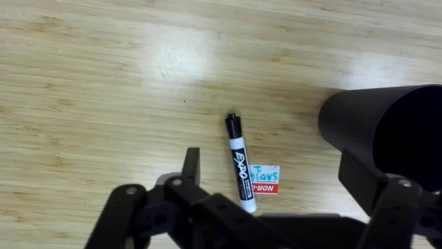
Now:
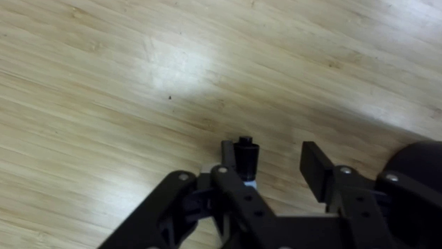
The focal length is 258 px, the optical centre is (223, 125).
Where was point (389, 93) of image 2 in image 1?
[312, 68]
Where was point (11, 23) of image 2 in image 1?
[90, 80]
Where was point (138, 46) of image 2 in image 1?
[160, 76]
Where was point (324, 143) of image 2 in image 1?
[279, 106]
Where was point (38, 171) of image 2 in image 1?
[123, 158]
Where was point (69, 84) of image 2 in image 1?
[127, 106]
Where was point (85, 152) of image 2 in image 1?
[145, 142]
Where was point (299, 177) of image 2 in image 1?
[268, 129]
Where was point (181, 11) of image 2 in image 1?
[179, 51]
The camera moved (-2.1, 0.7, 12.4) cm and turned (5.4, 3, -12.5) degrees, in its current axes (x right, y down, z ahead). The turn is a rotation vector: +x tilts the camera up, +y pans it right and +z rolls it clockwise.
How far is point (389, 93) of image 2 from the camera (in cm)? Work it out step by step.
Same point in image 1: (312, 68)
Lens distortion: small
Without the rotation = (312, 68) rotated by (-5.4, -3, 12.5) degrees = (303, 112)
Shift in x = 303 - 389 = -86 px
Pixels from centre = 303 - 223 = 80 px
Depth = (focal length * move right - pixels from centre * move ahead) / shift = (258 * (-2.1) - 80 * 12.4) / (-86) = (-541.8 - 992) / (-86) = -1533.8 / (-86) = 17.8 cm
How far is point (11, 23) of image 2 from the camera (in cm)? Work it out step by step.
Same point in image 1: (90, 80)
Lens distortion: small
Without the rotation = (90, 80) rotated by (-5.4, -3, 12.5) degrees = (86, 74)
Shift in x = 86 - 11 = 75 px
Pixels from centre = 86 - 223 = -137 px
Depth = (focal length * move right - pixels from centre * move ahead) / shift = (258 * (-2.1) - (-137) * 12.4) / 75 = (-541.8 - (-1698.8)) / 75 = 1157 / 75 = 15.4 cm
